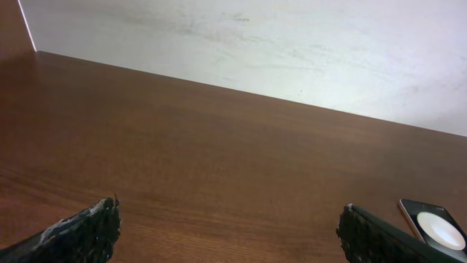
Robot: what's my move to the phone in my own frame, on all axes? Round it. Tell me briefly.

I'd say 0.28 m to the right, 0.19 m down and 0.16 m forward.

